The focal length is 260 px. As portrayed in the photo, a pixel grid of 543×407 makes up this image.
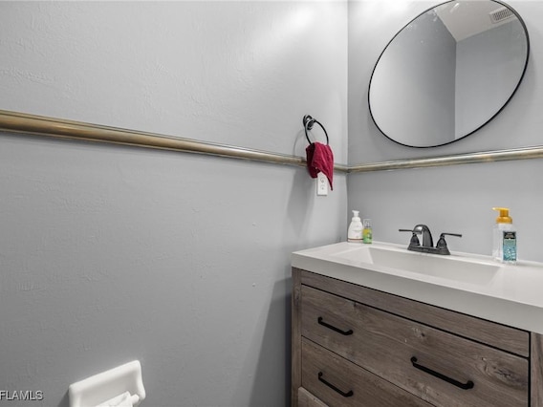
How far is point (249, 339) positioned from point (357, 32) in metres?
1.52

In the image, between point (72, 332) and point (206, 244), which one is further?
point (206, 244)

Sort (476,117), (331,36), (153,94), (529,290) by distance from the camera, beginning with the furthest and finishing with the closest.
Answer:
1. (331,36)
2. (476,117)
3. (153,94)
4. (529,290)

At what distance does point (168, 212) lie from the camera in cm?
79

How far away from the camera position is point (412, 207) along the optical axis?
1.10 meters

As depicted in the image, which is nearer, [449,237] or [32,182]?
[32,182]

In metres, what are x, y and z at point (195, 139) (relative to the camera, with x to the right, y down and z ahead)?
(-0.24, -0.20, 0.83)

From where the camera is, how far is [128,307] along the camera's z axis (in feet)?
2.37

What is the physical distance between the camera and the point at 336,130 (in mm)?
1287

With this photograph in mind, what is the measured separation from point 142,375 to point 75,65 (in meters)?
0.83

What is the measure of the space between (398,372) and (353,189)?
851mm

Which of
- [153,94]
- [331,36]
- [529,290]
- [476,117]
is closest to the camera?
[529,290]

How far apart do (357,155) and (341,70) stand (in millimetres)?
446

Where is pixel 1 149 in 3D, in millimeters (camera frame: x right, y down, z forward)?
(-576, -116, 579)

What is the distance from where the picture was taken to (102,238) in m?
0.69

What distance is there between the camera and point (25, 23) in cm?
59

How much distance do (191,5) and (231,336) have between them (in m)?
1.11

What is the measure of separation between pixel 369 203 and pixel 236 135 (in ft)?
2.42

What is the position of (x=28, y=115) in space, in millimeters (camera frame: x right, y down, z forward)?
(-536, -196, 596)

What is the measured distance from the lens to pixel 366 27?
49.9 inches

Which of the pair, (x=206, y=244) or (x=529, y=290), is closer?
(x=529, y=290)

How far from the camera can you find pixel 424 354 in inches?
24.2

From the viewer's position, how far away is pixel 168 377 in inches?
30.7
